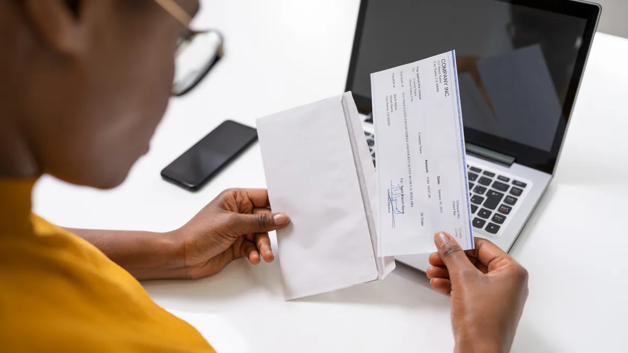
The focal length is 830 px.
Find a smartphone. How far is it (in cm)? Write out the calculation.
Pixel: (209, 155)
Edges: (170, 181), (251, 127)
Span in pixels = sqrt((251 - 170)^2 + (181 - 127)^2) = 97 px
Real span ≈ 13.0 cm
Distance = focal length * real span / span in pixels = 830 * 13.0 / 97 = 111.2 cm
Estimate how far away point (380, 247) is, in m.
0.875
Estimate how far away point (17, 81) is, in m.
0.617
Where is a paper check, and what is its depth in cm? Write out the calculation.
Pixel: (419, 156)
Edges: (417, 62), (423, 252)
Span in pixels = sqrt((423 - 417)^2 + (252 - 62)^2) = 190 px
Real span ≈ 19.6 cm
Distance = focal length * real span / span in pixels = 830 * 19.6 / 190 = 85.6 cm
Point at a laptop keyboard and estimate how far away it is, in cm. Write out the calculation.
Pixel: (486, 195)
Edges: (364, 134), (516, 208)
Span in pixels = sqrt((516 - 364)^2 + (208 - 134)^2) = 169 px
Real span ≈ 19.9 cm
Distance = focal length * real span / span in pixels = 830 * 19.9 / 169 = 97.7 cm
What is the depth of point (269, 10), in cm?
149.6
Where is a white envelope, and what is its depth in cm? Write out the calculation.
Pixel: (323, 196)
Edges: (310, 105), (335, 288)
Span in pixels = sqrt((335 - 310)^2 + (288 - 105)^2) = 185 px
Real span ≈ 20.3 cm
Distance = focal length * real span / span in pixels = 830 * 20.3 / 185 = 91.1 cm
